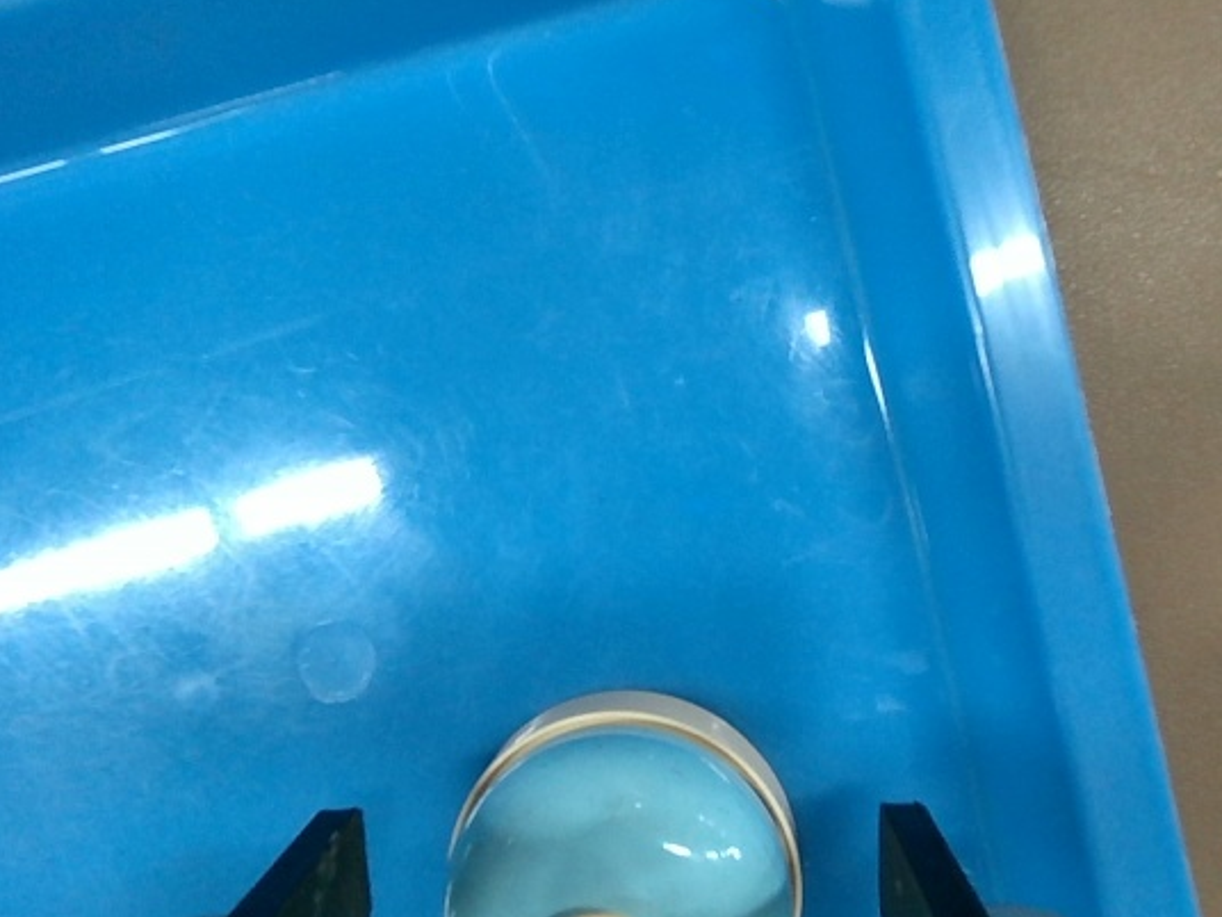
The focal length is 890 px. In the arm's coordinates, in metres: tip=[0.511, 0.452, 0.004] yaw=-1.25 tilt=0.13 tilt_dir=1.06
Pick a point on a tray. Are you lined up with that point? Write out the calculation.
Tray: pixel (463, 343)
Going straight down, the gripper lands at: (622, 822)
Error right in the image ≈ -0.029 m
Error up in the image ≈ 0.090 m
Image right, in the arm's axes = (cos(yaw), sin(yaw)) = (cos(-1.25), sin(-1.25)) = (0.315, -0.949)
Image up, in the arm's axes = (-sin(yaw), cos(yaw)) = (0.949, 0.315)
Move = error right · image right + error up · image up = -0.029 · (0.315, -0.949) + 0.090 · (0.949, 0.315) = (0.076, 0.056) m
New position = tip + move = (0.511, 0.452) + (0.076, 0.056) = (0.587, 0.508) m
Distance to move = √(0.076² + 0.056²) = 0.094 m
Lined up (within 0.02 m)? 0.094 ≥ 0.02, so no
